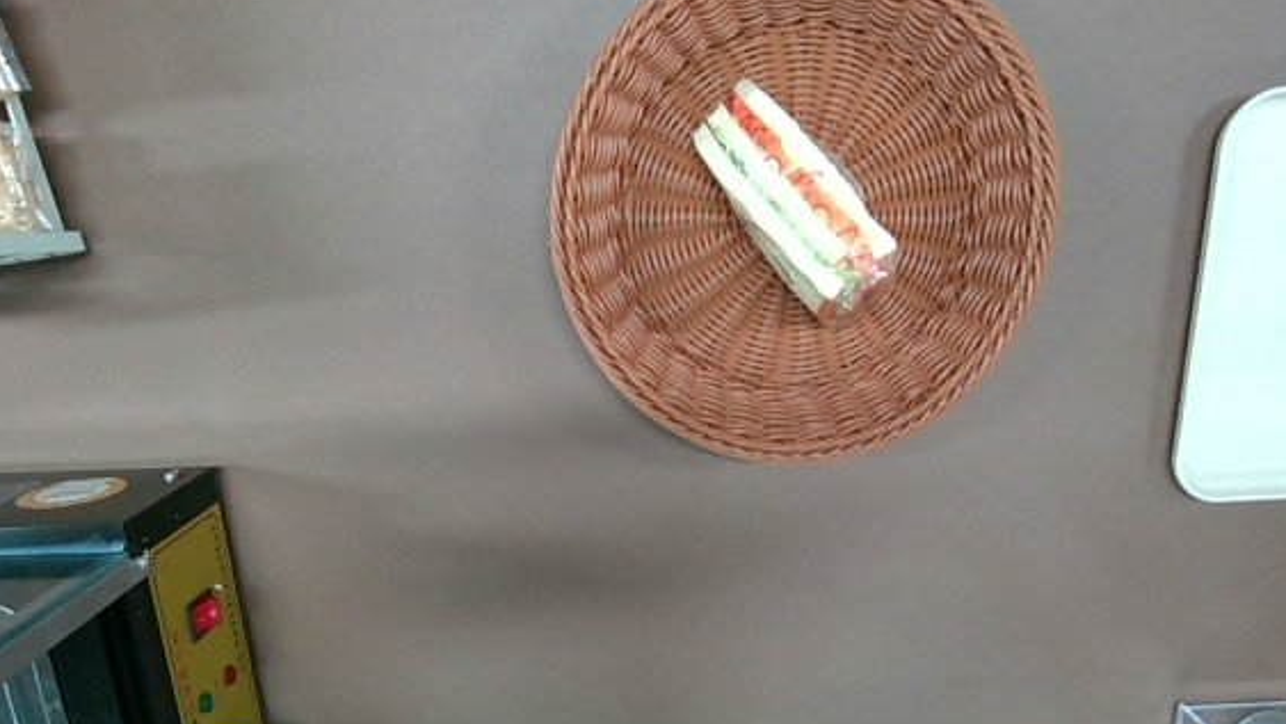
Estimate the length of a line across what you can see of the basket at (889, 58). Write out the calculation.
Physical span ≈ 29.2 cm
Edge pixels: (553, 197), (1056, 197)
Apparent span = 1056 - 553 = 503 px
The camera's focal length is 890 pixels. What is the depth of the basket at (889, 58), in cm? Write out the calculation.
Distance = focal length × physical span / apparent span = 890 × 29.2 / 503 = 51.7 cm
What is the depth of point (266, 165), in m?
0.555
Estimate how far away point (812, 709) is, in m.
0.674
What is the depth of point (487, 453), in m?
0.612
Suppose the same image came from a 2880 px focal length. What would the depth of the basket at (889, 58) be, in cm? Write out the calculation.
Distance = focal length × physical span / apparent span = 2880 × 29.2 / 503 = 167.2 cm
